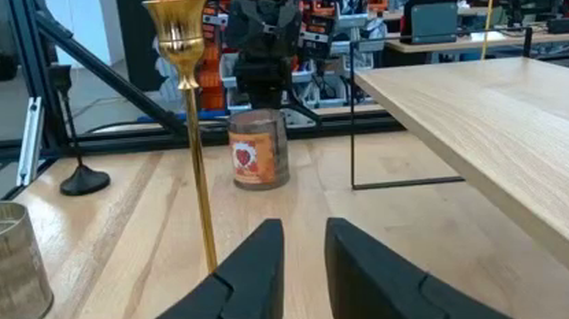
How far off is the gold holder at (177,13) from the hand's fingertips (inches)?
5.9 in
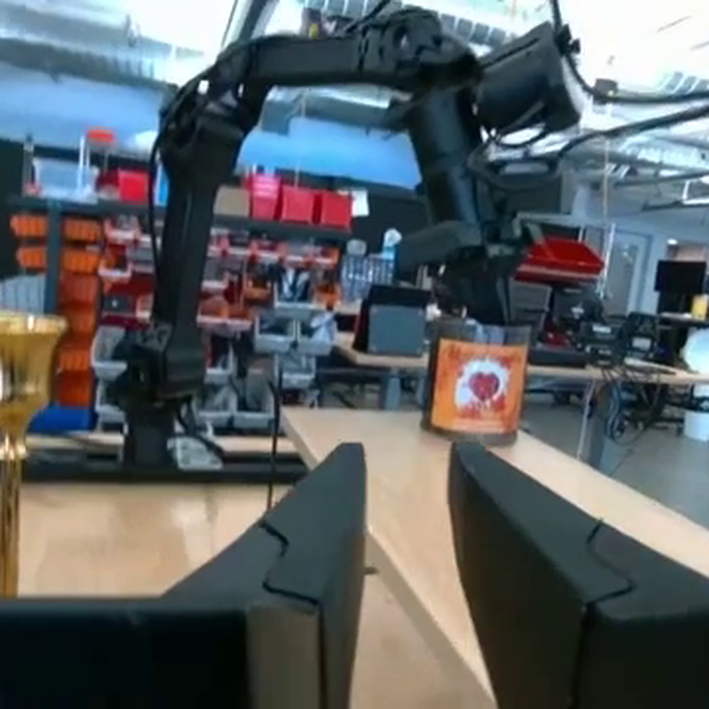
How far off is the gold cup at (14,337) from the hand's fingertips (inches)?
5.9 in
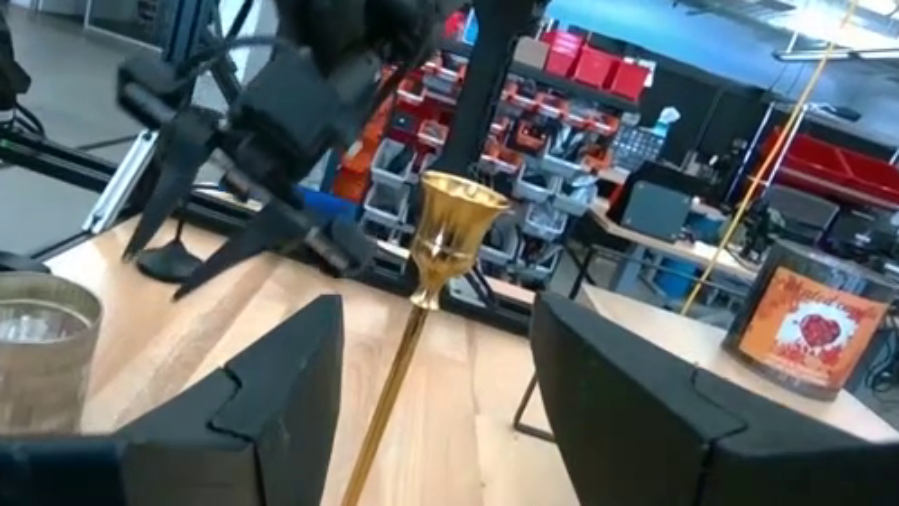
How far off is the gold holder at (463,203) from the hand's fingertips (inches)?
3.7 in
